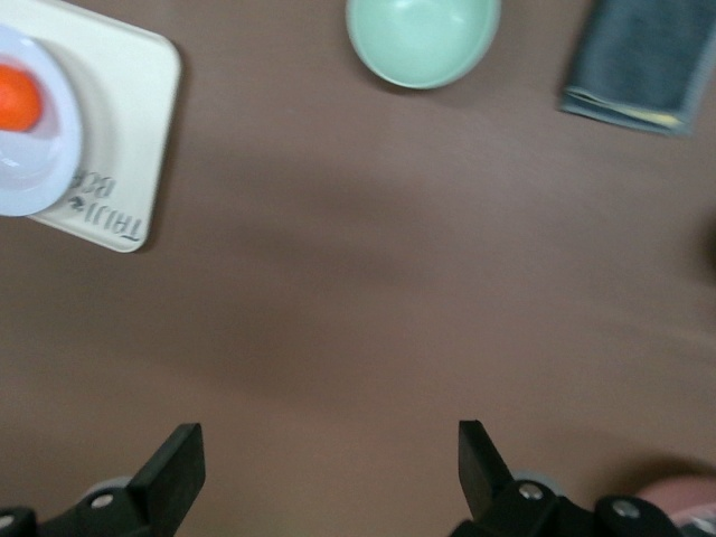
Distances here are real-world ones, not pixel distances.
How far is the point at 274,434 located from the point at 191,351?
15.8cm

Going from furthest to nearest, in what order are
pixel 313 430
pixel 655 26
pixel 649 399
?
pixel 313 430, pixel 649 399, pixel 655 26

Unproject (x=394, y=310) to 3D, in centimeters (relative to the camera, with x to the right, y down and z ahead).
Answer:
(4.0, 4.8, 51.9)

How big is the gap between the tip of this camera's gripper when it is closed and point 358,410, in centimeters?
41.1

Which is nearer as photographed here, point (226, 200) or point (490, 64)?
point (490, 64)

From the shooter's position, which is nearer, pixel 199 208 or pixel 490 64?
pixel 490 64

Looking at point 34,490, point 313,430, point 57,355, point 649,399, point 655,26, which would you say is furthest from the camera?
point 34,490

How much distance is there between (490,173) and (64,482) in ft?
2.535

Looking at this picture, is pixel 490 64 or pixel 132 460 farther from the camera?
pixel 132 460

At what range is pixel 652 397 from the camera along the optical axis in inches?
19.32

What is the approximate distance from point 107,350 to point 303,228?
33.9 centimetres

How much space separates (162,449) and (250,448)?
1.694ft

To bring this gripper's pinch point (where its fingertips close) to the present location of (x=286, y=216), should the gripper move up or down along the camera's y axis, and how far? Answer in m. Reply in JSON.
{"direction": "up", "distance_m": 0.124}

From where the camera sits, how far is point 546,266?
479 millimetres

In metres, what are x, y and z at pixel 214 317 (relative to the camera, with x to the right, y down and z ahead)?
(-0.190, 0.061, 0.562)

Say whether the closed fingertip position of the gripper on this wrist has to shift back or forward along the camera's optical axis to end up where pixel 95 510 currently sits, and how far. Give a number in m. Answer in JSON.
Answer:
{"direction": "back", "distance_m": 0.064}

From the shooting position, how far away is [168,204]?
53.8cm

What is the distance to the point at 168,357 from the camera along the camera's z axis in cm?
58.7

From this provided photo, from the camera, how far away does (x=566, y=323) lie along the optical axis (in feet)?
1.603

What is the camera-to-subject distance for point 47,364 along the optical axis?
0.623m

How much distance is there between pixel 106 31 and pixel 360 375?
509mm

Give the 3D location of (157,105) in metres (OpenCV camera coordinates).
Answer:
(-0.241, -0.195, 0.509)

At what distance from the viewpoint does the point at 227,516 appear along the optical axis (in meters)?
0.633

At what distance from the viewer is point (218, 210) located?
529 mm

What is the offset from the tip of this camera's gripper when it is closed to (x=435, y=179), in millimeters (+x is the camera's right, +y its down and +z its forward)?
(94, -160, 314)

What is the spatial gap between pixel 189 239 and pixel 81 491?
46.1 cm

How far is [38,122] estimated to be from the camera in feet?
1.759
